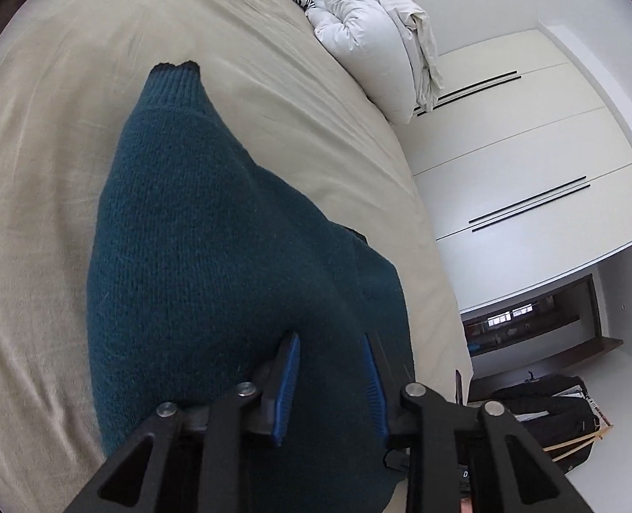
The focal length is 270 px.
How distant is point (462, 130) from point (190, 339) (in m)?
2.321

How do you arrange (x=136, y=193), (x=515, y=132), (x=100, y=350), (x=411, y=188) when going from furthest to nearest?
(x=515, y=132), (x=411, y=188), (x=136, y=193), (x=100, y=350)

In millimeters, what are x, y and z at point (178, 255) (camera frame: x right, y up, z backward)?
(-52, 1, -92)

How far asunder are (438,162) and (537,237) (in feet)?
3.161

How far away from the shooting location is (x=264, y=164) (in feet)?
0.740

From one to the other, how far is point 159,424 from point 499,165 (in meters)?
2.176

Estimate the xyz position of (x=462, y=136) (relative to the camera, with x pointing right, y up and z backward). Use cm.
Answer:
(114.4, 96.9, -177.3)

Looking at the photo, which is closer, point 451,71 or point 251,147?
point 251,147

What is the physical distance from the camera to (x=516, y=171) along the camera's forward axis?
148.6 centimetres

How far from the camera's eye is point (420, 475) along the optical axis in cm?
4.2

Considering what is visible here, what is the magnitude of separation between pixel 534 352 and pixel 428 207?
8.789 feet

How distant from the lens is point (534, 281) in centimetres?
139.0

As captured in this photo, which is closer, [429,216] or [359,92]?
[359,92]

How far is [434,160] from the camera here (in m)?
1.928

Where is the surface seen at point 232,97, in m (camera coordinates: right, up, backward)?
(-0.081, 0.152, -0.218)

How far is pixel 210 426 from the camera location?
5.9 centimetres

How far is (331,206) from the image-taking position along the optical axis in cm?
31.0

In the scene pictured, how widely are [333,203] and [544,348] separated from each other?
3.911 meters

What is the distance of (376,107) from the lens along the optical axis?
3.638 ft

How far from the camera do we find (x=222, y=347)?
3.74 inches

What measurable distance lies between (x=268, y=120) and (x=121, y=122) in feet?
0.566

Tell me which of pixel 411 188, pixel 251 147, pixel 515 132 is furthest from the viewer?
pixel 515 132

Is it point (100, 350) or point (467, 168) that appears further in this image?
point (467, 168)
